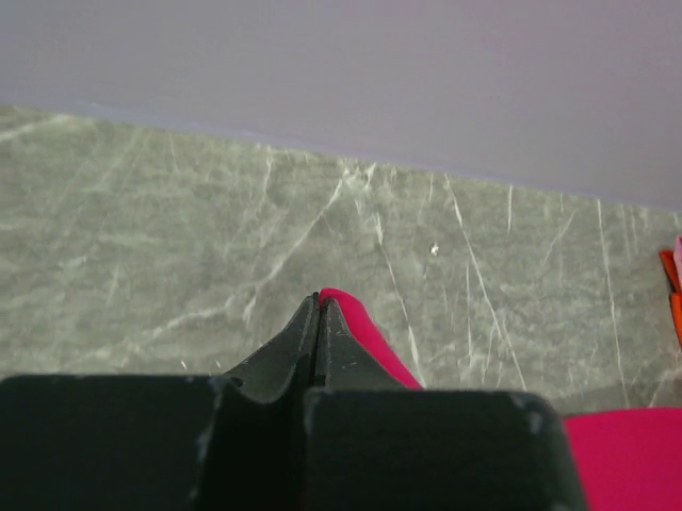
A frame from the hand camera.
1. Is the spot at pixel (99,231) farther from the camera than the spot at pixel (418,243), or is it the other way around? Answer in a sentence.
Comparing the spot at pixel (418,243) and the spot at pixel (99,231), the more distant object is the spot at pixel (418,243).
2. From the camera's point of view, which is nearer: the spot at pixel (222,103) or the spot at pixel (60,285)? Answer in a sentence.
Depth-wise, of the spot at pixel (222,103) and the spot at pixel (60,285), the nearer is the spot at pixel (60,285).
3. distance camera the spot at pixel (445,351)
Use cm. No need to be exact. Answer in a sentence.
The range from the camera to the spot at pixel (445,351) is 37 centimeters.
4. Guess how far the spot at pixel (334,266) is from the lens. Use cm. No need to be exact. Answer in a sentence.
Along the camera's viewing axis, the spot at pixel (334,266) is 36 centimeters out.
5. Guess how far the spot at pixel (466,327) is from the lens. Use cm. No need to be exact. Answer in a sentence.
The camera sees the spot at pixel (466,327) at a depth of 39 centimeters.
6. How far apart, point to point, are the spot at pixel (99,231) and the spot at pixel (466,327)? Use cm. No need to be exact. Answer in a sentence.
The straight-line distance between the spot at pixel (99,231) and the spot at pixel (466,327) is 32 centimeters.
